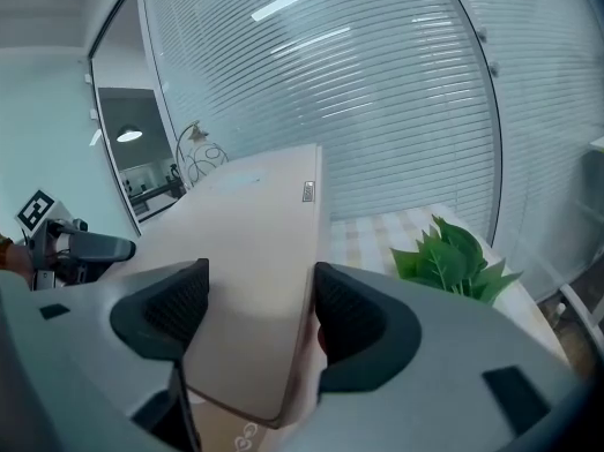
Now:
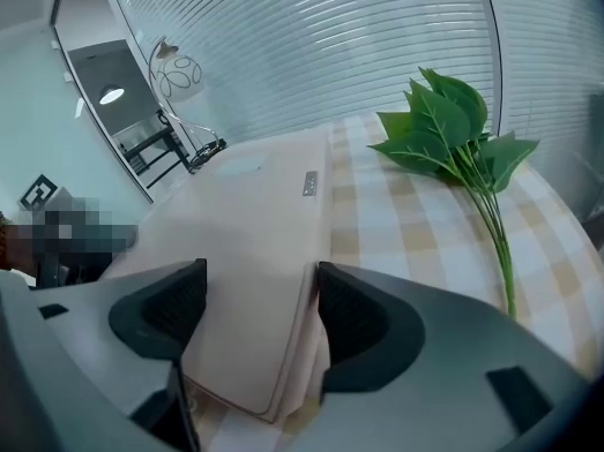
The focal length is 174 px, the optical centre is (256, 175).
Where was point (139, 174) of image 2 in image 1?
[139, 218]
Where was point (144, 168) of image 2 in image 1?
[147, 217]
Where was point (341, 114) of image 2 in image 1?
[352, 213]
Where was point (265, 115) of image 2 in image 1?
hidden
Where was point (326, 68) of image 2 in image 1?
[343, 171]
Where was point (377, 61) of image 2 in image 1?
[390, 168]
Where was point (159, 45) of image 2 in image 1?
[191, 126]
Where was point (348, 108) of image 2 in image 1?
[359, 208]
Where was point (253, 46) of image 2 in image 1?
[278, 141]
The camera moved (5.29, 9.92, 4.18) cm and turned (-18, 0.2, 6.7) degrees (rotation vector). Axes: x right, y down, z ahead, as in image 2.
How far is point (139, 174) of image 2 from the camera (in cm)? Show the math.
In image 1: (139, 218)
Lens distortion: too large to triangulate
Depth ~ 165.8 cm
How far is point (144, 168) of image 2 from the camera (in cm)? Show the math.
In image 1: (147, 217)
Lens distortion: too large to triangulate
Depth ~ 171.4 cm
